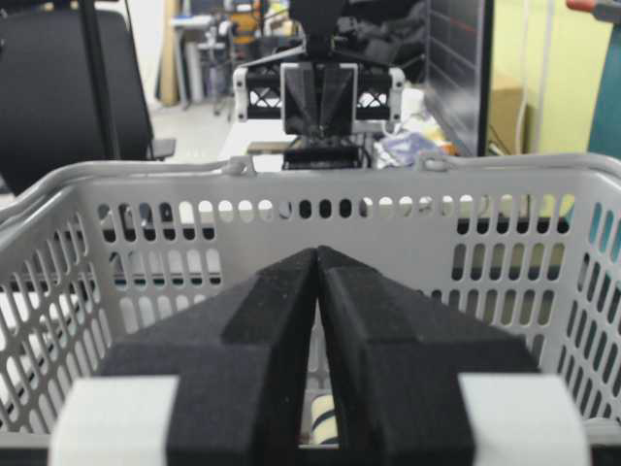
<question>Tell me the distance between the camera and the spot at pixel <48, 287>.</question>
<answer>Depth: 37.9 centimeters.</answer>
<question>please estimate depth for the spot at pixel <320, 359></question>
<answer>44.0 centimeters, roughly.</answer>
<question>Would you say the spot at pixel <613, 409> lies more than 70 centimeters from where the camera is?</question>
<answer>no</answer>
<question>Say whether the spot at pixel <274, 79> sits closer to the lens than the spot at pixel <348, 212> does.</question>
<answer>no</answer>
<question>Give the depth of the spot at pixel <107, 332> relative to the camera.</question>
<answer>Roughly 44.0 centimeters from the viewpoint.</answer>
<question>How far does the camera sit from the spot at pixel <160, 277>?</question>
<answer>About 44.4 centimeters from the camera.</answer>
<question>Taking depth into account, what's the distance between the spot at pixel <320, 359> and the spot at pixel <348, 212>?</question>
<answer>10.7 centimeters or so.</answer>
